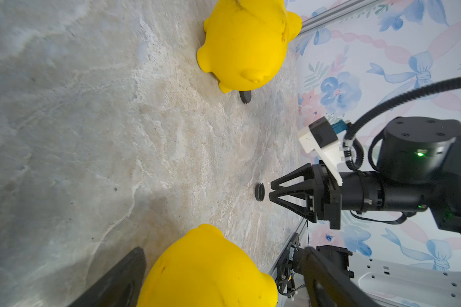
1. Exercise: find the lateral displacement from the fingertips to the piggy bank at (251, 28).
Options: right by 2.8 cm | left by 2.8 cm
right by 2.8 cm
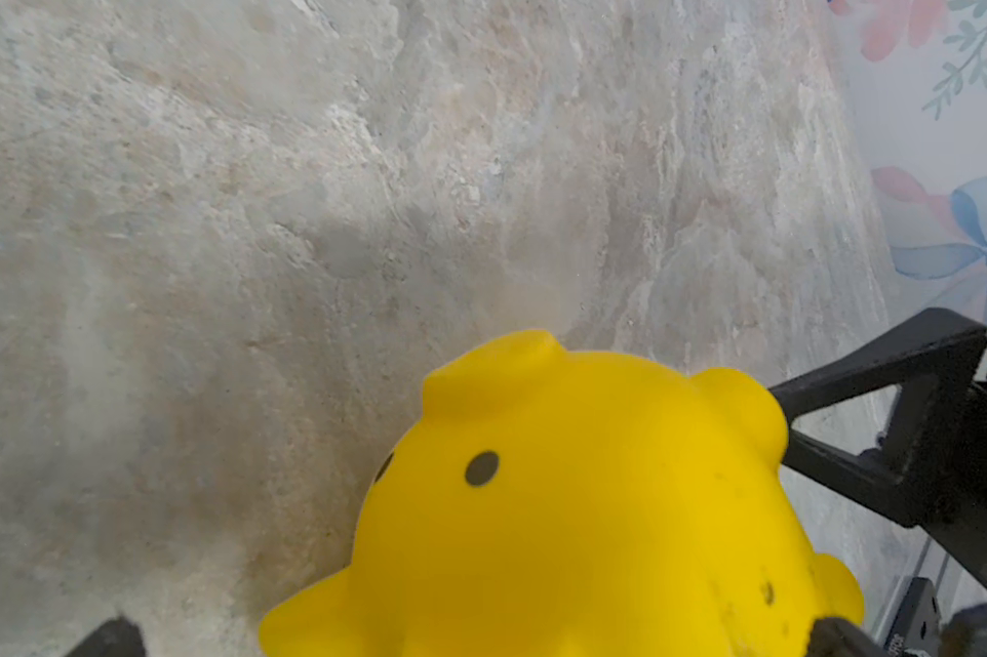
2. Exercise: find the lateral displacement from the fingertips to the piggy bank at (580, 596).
Right by 1.7 cm.
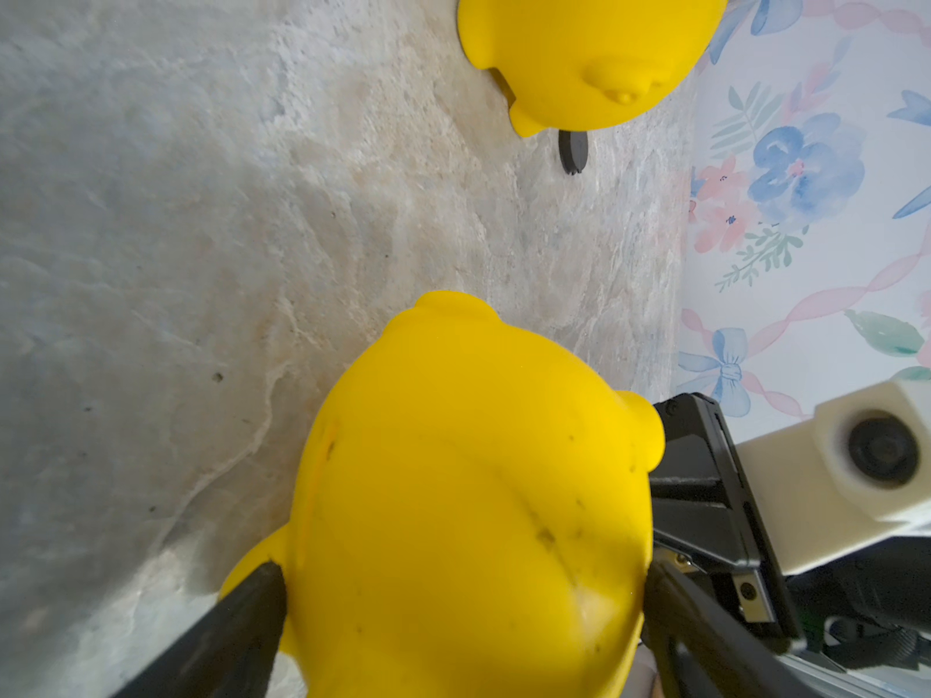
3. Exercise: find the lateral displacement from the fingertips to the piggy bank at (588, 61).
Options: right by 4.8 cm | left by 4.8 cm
right by 4.8 cm
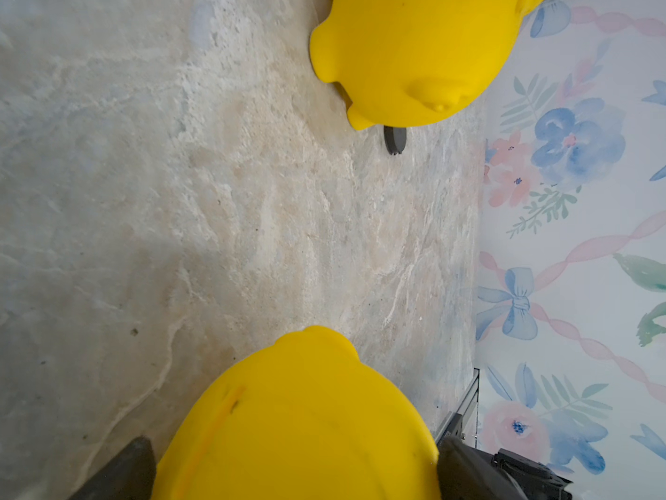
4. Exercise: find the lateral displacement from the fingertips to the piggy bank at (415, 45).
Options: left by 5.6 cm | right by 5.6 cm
right by 5.6 cm
